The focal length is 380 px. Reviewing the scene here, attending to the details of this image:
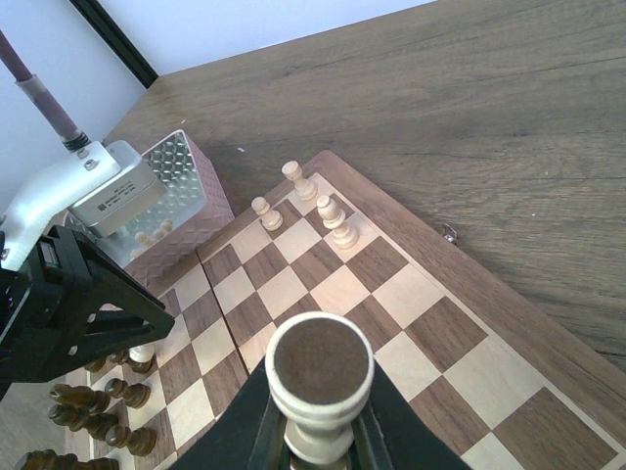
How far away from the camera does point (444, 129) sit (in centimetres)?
31.9

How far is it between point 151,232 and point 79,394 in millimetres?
204

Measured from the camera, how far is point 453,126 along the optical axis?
316mm

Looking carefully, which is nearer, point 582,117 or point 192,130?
point 582,117

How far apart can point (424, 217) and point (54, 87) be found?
0.721 meters

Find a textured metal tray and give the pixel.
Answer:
(161,196)

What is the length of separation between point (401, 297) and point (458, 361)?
47 millimetres

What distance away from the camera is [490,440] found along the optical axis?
160mm

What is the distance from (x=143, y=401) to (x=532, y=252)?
266 millimetres

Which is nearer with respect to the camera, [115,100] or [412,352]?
[412,352]

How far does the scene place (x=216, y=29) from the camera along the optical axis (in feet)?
2.158

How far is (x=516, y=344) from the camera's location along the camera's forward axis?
178mm

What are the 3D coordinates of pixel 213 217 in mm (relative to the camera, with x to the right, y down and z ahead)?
(-83, -15, 327)

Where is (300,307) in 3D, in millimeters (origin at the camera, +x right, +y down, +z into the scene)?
(-7, 47, 244)

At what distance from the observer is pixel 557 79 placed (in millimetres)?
297

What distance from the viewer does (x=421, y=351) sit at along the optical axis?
7.68 inches

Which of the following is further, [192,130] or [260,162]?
[192,130]

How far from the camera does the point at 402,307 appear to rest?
0.214m
